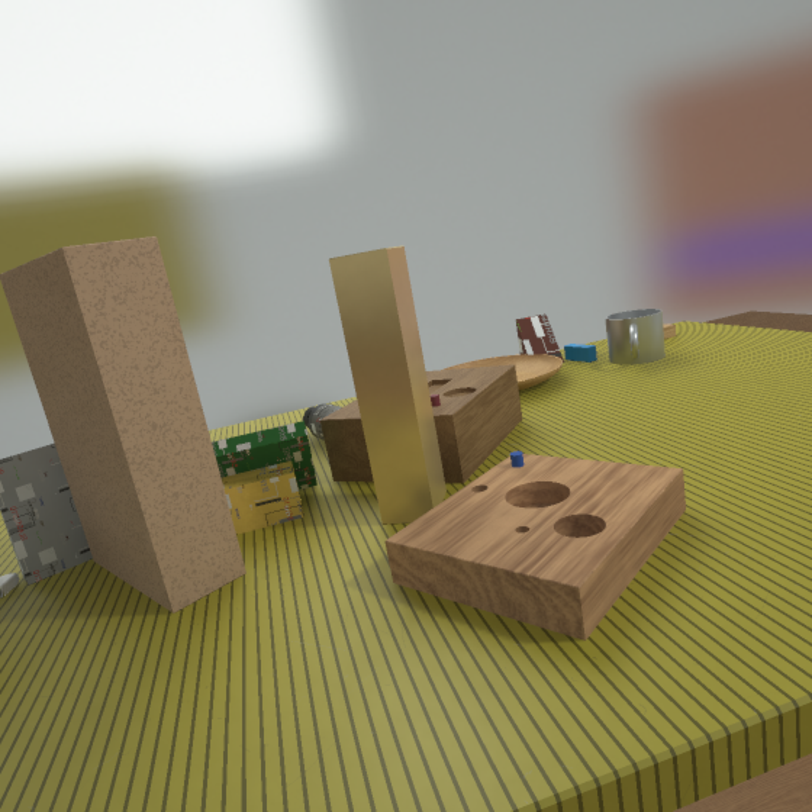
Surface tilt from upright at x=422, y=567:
0 degrees
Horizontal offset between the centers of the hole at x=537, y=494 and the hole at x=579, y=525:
5.7 centimeters
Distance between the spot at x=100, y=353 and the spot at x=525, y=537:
28.1 centimeters
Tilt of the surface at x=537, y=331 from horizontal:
45 degrees
